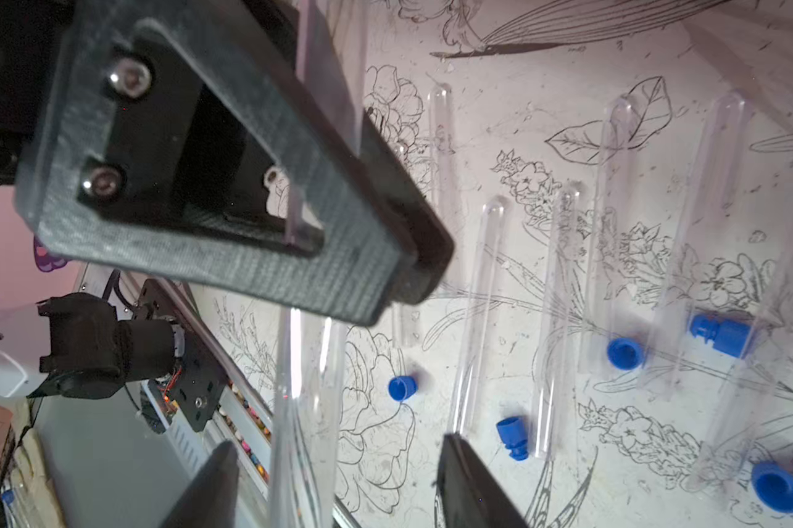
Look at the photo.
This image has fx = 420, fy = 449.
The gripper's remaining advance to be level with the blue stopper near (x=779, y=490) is 52 millimeters.
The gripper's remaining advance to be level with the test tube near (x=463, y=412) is 138 millimeters.
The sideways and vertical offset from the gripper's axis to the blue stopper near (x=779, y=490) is 187 millimeters to the right and 85 millimeters down.
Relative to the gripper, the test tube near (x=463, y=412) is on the right.
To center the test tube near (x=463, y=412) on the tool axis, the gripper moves 82 millimeters to the right and 142 millimeters down.
